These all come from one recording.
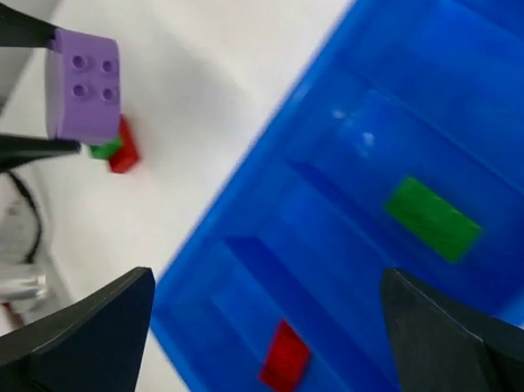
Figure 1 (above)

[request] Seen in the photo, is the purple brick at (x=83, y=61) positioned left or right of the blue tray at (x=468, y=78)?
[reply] Left
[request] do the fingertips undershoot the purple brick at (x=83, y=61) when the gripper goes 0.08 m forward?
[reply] Yes
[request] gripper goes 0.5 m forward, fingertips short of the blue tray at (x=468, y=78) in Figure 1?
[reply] No
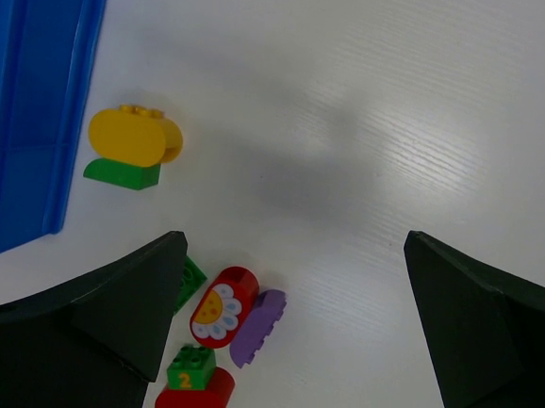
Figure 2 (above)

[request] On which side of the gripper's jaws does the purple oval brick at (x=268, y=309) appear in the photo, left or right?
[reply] Left
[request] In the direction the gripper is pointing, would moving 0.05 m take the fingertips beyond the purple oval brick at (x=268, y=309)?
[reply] Yes
